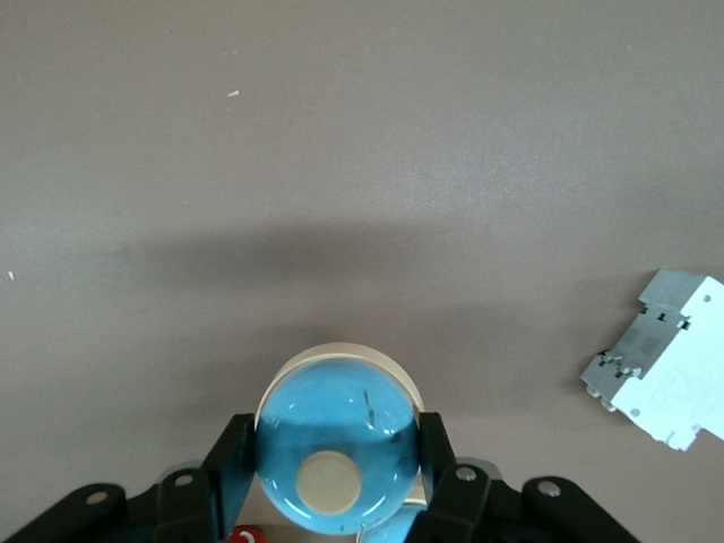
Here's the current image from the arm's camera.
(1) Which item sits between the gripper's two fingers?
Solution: A shiny blue rounded object with a cream rim and a cream circle is between the two fingers.
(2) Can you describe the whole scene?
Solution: A black two-fingered gripper reaches in from the bottom of the view, with a glossy blue and cream rounded object between its fingers. A white and grey device lies off to the right, and a bit of something red shows at the bottom edge. The rest is a mostly bare, greyish-beige surface with soft shadows and a few tiny white specks.
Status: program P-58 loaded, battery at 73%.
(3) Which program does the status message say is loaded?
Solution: The loaded program is P-58.
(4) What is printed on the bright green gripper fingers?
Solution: The gripper fingers are black, not green.
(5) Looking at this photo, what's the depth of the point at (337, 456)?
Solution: The depth is 13.0 centimetres.
